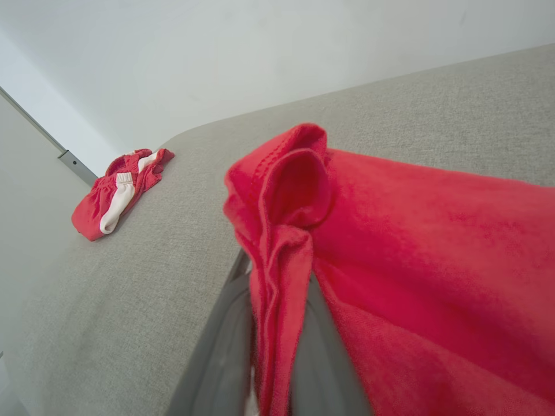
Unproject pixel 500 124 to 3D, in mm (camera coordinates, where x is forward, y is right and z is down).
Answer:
(187, 149, -56)

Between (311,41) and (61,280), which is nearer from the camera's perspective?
(61,280)

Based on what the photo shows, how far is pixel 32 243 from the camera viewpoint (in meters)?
0.934

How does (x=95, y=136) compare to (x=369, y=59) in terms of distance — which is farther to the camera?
(x=95, y=136)

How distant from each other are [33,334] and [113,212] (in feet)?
0.564

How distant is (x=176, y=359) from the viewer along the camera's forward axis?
0.615 ft

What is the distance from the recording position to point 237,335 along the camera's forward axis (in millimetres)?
63

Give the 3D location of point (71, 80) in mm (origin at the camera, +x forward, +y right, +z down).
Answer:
(922, -660, -408)

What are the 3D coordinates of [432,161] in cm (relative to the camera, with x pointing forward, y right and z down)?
(19.0, 10.4, -3.1)

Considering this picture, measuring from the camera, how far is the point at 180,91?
0.747 meters

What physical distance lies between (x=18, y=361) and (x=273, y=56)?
61.6 cm

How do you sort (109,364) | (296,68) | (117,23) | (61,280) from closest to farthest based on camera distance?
1. (109,364)
2. (61,280)
3. (296,68)
4. (117,23)

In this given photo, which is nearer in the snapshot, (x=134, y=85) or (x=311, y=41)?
(x=311, y=41)

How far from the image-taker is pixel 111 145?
1.103m

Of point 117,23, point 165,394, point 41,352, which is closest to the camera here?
point 165,394

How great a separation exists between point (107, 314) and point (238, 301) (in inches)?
10.18

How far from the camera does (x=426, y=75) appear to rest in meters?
0.283

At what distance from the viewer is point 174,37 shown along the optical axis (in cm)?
64.1

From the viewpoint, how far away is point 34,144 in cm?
95.6

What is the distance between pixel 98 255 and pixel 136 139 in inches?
29.58

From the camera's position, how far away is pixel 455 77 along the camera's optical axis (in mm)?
256

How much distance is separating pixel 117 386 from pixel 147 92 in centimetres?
79.2
